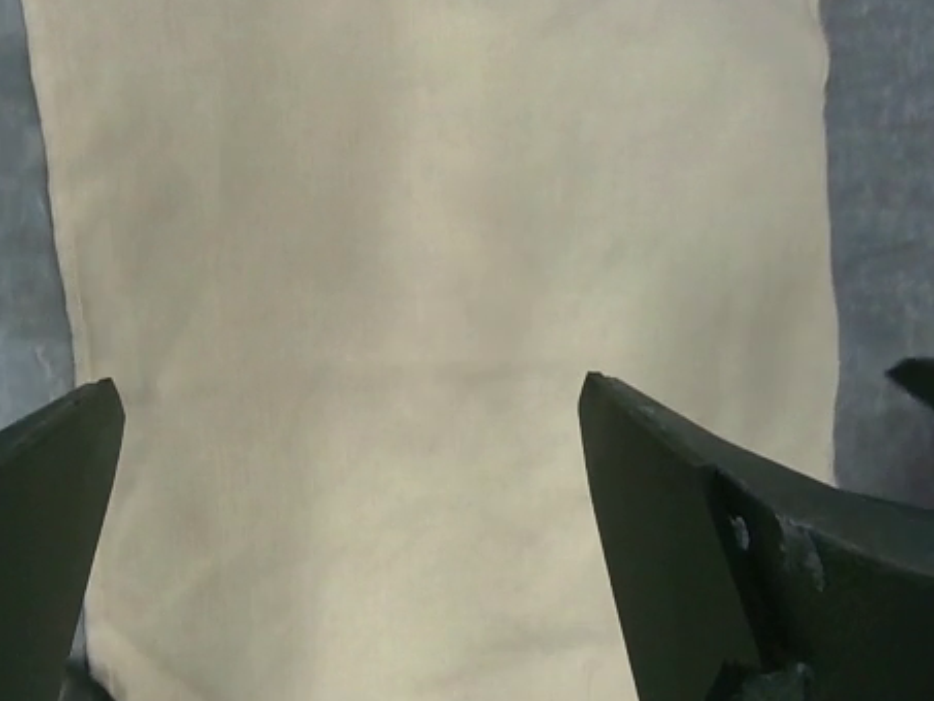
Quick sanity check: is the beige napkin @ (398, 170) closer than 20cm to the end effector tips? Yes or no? No
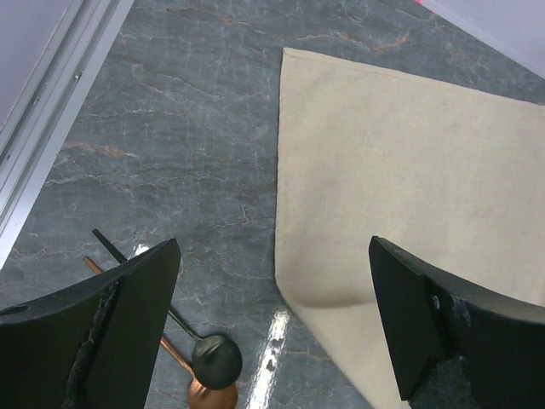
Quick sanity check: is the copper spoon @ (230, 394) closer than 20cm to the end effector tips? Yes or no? No
